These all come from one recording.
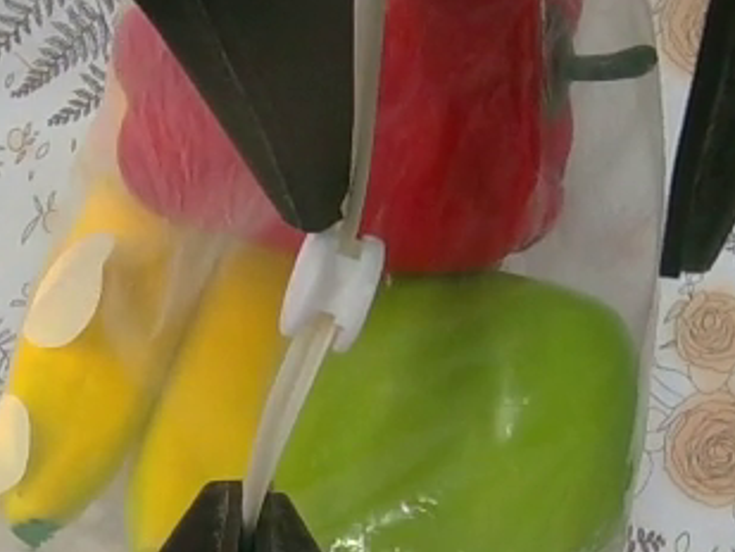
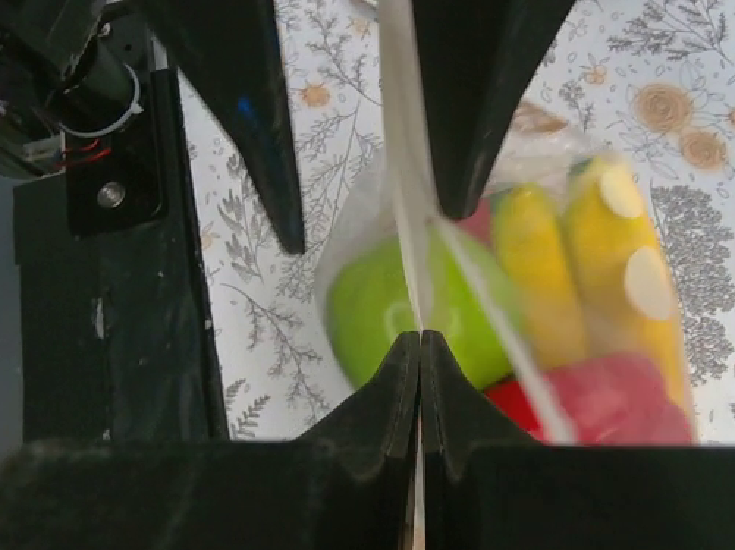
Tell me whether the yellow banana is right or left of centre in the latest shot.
Right
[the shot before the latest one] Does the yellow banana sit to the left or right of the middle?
Left
